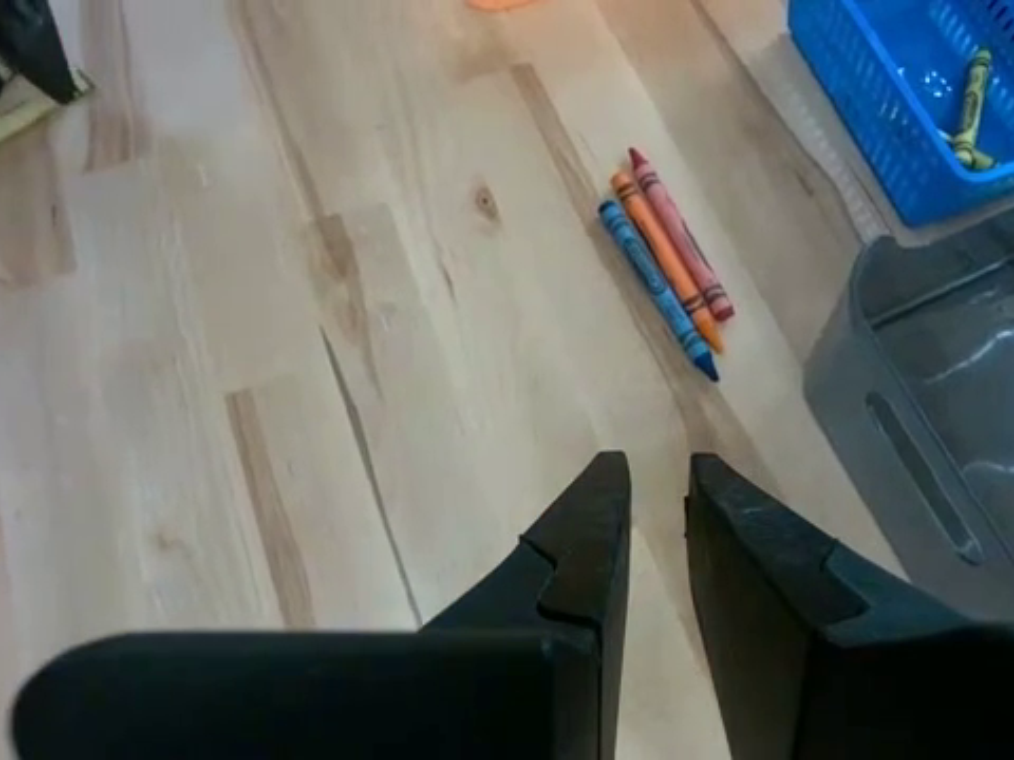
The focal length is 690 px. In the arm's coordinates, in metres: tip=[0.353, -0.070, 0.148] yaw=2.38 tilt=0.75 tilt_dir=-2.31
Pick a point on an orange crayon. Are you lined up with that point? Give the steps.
Orange crayon: at (639, 210)
Where the gripper would land if lowered vertically: (644, 582)
Error right in the picture ≈ 0.000 m
Error up in the picture ≈ 0.152 m
Picture right, in the arm's axes = (cos(yaw), sin(yaw)) = (cos(2.38), sin(2.38)) = (-0.724, 0.690)
Picture up, in the arm's axes = (-sin(yaw), cos(yaw)) = (-0.690, -0.724)
Move = error right × picture right + error up × picture up = 0.000 × (-0.724, 0.690) + 0.152 × (-0.690, -0.724) = (-0.105, -0.110) m
Goal = tip + move = (0.353, -0.070) + (-0.105, -0.110) = (0.248, -0.180) m
Distance to move = √((-0.105)² + (-0.110)²) = 0.152 m
Lined up (within 0.02 m)? 0.152 ≥ 0.02, so no
